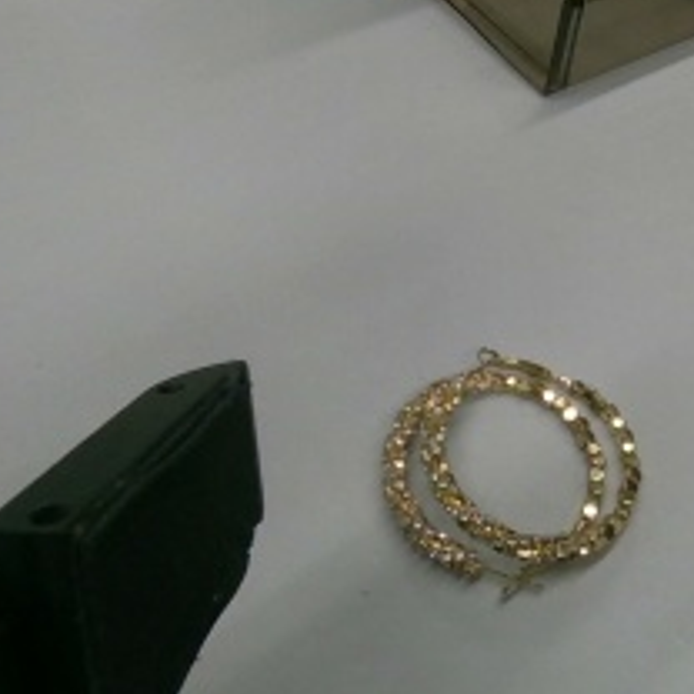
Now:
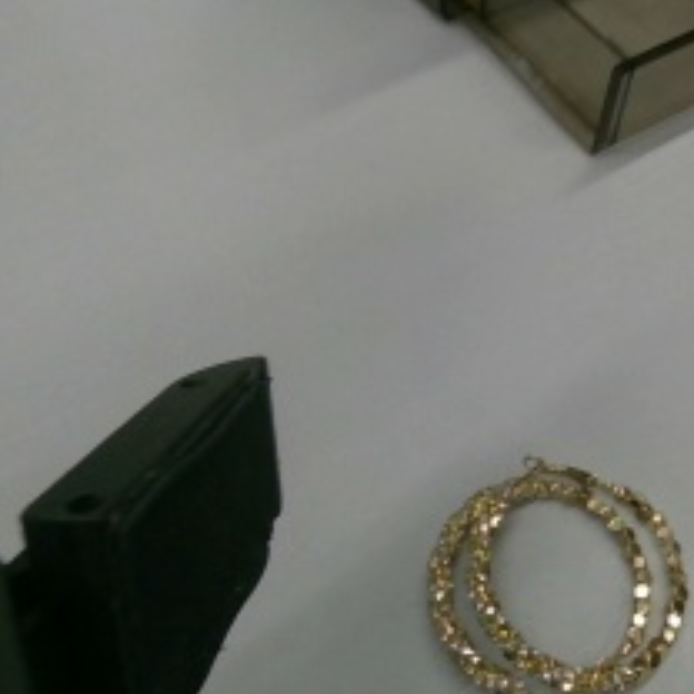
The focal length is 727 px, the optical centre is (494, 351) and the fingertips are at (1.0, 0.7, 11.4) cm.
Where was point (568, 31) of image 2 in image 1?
out of view
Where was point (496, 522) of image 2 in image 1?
[451, 406]
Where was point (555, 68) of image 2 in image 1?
[509, 17]
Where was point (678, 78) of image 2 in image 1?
[626, 31]
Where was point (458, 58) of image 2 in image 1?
[416, 11]
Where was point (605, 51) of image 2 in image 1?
out of view
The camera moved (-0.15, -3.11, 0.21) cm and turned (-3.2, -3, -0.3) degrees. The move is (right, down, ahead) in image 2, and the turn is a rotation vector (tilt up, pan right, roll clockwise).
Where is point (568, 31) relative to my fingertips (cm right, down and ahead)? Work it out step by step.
In image 1: out of view, so can't triangulate
Depth ≈ 19.5 cm
Right of the camera = (x - centre x) · depth / focal length = (568 - 494) · 19.5 / 727 = 2.0 cm
Down from the camera = (y - centre y) · depth / focal length = (31 - 351) · 19.5 / 727 = -8.6 cm
From the fingertips = (right, down, depth) - fingertips = (2.0, -8.6, 19.5) - (1.0, 0.7, 11.4) = (1.0, -9.3, 8.1) cm
Would closing now pinch that exact spot? no
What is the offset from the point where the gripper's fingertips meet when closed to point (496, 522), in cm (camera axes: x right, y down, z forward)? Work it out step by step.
In image 1: (451, 406)
Lens distortion: small
Without the rotation = (451, 406) rotated by (3.2, 3, 0.3) degrees = (489, 365)
Shift in y = 365 - 522 = -157 px
Pixels from centre = 365 - 351 = 14 px
Depth = (focal length · move down - pixels from centre · move ahead) / shift = (727 · (-3.11) - 14 · 0.21) / (-157) = (-2260.97 - 2.94) / (-157) = -2263.91 / (-157) = 14.4 cm
Right of the camera = (x - centre x) · depth / focal length = (496 - 494) · 14.4 / 727 = 0.0 cm
Down from the camera = (y - centre y) · depth / focal length = (522 - 351) · 14.4 / 727 = 3.4 cm
From the fingertips = (right, down, depth) - fingertips = (0.0, 3.4, 14.4) - (1.0, 0.7, 11.4) = (-1.0, 2.7, 3.0) cm
Would closing now pinch that exact spot? no
